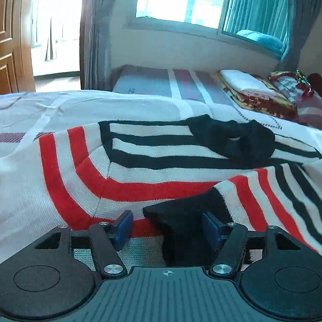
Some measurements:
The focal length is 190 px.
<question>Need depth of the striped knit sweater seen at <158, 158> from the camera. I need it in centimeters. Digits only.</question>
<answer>20.4</answer>
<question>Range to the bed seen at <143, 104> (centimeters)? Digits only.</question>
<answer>29.2</answer>
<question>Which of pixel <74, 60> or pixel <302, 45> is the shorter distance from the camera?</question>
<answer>pixel <302, 45></answer>
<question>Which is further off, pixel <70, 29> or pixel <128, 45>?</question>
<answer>pixel <70, 29></answer>
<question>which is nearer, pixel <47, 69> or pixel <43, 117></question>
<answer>pixel <43, 117></answer>
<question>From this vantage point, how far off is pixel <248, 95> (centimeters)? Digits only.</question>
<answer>101.7</answer>
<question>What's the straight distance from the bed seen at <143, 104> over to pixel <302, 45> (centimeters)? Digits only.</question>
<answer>203.0</answer>
